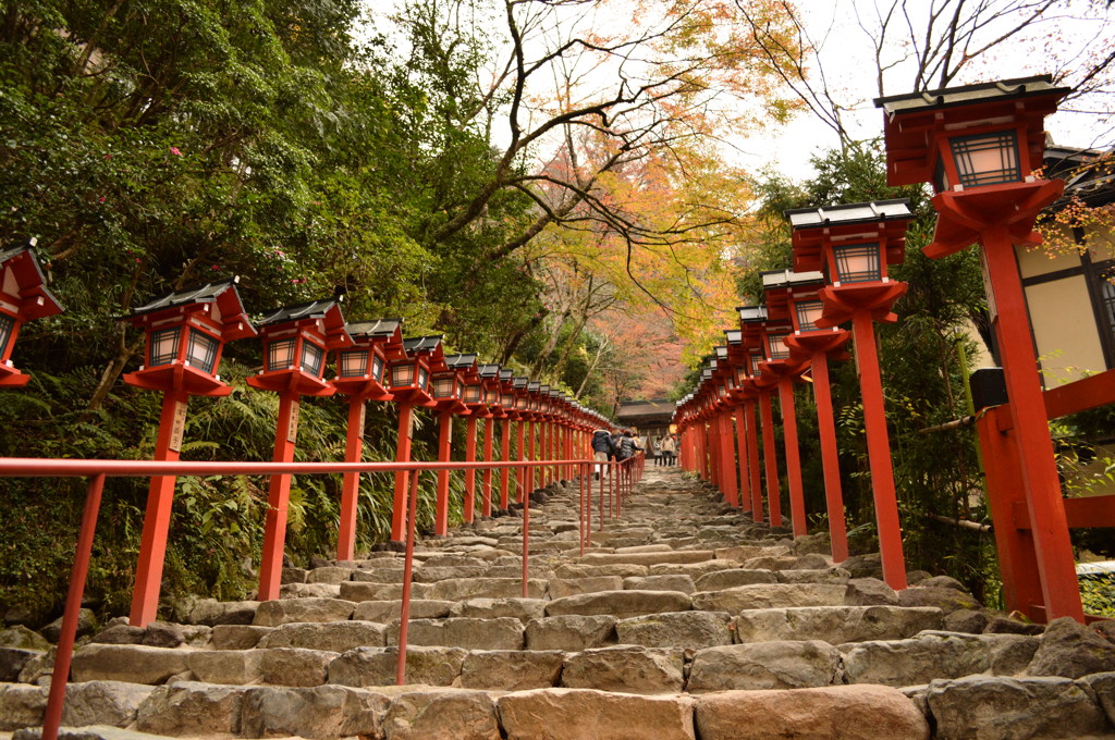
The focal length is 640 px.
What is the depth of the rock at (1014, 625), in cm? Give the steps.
Opposite edges: (986, 626), (1044, 628)
Physical size: about 29.9 cm
Size in the image = sqrt((1044 - 986)^2 + (628 - 626)^2) = 58 px
Distance = focal length * physical size / size in the image = 640 * 29.9 / 58 = 329.9 cm
